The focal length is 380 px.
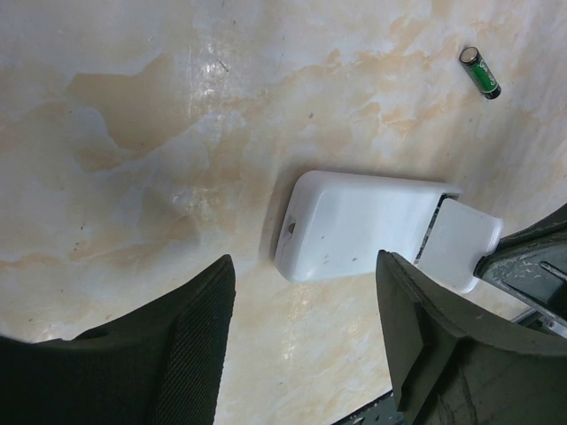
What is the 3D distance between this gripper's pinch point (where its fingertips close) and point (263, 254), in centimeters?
4.1

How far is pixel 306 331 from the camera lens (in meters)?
0.231

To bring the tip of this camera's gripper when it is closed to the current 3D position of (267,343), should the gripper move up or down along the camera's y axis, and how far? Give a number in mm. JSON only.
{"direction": "down", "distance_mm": 54}

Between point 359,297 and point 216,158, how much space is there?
14.6cm

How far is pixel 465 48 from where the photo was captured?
20.3 centimetres

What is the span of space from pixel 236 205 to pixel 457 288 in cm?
14.0

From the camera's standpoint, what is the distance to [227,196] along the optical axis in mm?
160

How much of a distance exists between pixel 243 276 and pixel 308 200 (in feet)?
0.161

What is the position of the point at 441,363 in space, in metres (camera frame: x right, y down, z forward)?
(0.033, 0.031, 0.077)

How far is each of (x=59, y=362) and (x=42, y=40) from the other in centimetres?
9.5

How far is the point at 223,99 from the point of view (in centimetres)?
14.1

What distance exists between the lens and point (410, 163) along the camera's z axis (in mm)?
219

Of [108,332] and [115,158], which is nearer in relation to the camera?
[108,332]

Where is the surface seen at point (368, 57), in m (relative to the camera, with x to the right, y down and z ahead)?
(0.038, -0.070, 0.169)

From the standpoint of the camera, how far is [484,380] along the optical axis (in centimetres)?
5.9

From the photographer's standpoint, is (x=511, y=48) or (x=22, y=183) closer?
(x=22, y=183)

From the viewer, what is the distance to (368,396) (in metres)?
0.325

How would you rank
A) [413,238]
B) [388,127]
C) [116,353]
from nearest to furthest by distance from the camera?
[116,353] < [388,127] < [413,238]

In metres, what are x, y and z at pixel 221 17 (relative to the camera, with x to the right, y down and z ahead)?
(-0.020, -0.065, 0.128)

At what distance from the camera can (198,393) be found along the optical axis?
0.100 meters

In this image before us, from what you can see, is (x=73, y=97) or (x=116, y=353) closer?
(x=116, y=353)

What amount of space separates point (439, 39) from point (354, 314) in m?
0.173

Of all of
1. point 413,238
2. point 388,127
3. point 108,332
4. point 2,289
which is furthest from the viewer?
point 413,238

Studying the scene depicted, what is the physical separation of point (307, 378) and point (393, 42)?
8.24 inches

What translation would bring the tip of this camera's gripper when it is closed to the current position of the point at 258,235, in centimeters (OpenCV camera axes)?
(-2.2, -0.9, 2.9)

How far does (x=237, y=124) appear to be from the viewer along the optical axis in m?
0.148

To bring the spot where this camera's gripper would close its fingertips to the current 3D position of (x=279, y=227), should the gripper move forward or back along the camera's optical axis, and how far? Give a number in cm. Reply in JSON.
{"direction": "forward", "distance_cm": 3.4}
